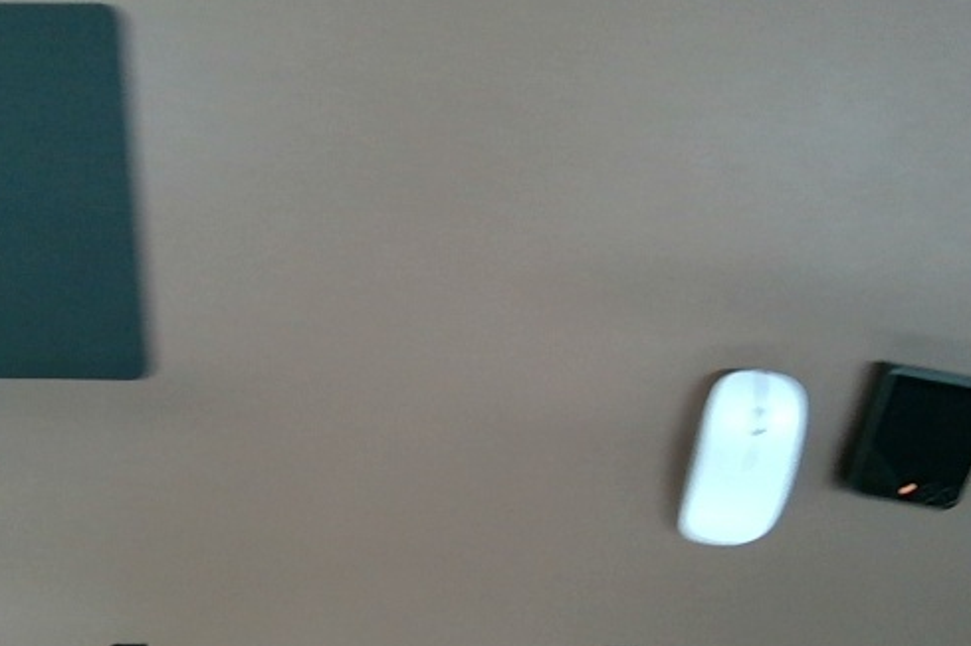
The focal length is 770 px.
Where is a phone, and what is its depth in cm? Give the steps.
Pixel: (926, 419)
Opposite edges: (903, 499), (943, 373)
Span in the image = sqrt((943 - 903)^2 + (499 - 373)^2) = 132 px
Actual span ≈ 8.2 cm
Distance = focal length * actual span / span in the image = 770 * 8.2 / 132 = 47.8 cm
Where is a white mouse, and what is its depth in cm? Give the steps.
Pixel: (750, 440)
Opposite edges: (725, 544), (767, 371)
Span in the image = sqrt((767 - 725)^2 + (544 - 371)^2) = 178 px
Actual span ≈ 11.1 cm
Distance = focal length * actual span / span in the image = 770 * 11.1 / 178 = 48.0 cm
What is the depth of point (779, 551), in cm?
49.6
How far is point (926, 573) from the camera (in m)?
0.499
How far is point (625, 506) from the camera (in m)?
0.487
